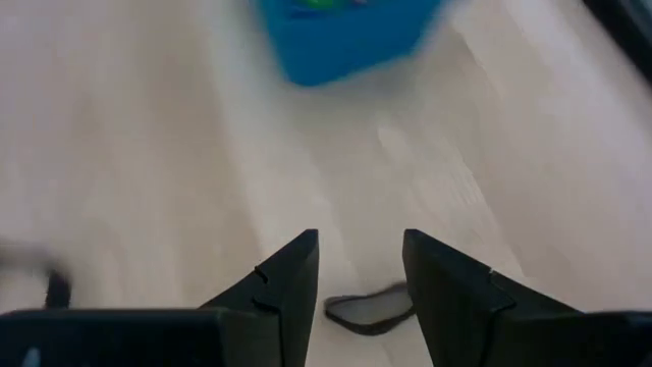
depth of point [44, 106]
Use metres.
Looks like 0.215 metres.
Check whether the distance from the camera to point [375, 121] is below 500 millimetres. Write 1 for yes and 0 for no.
1
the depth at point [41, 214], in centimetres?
Depth: 19.3 centimetres.
